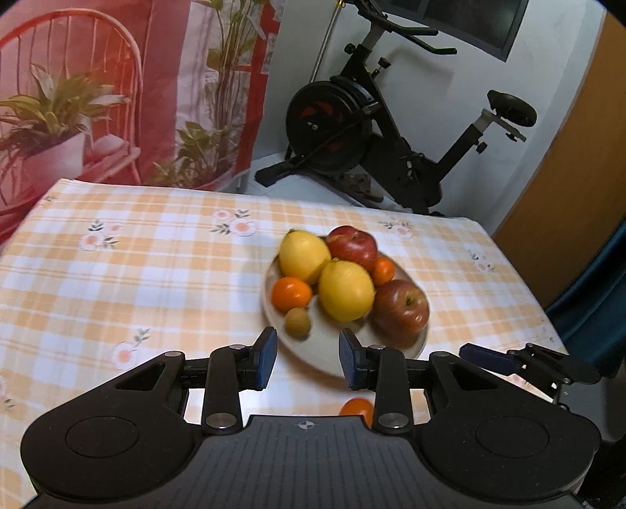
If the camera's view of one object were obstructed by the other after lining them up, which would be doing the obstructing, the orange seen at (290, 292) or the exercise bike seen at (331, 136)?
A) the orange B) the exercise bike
A

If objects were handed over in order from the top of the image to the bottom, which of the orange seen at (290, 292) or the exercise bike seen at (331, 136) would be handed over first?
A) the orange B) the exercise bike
B

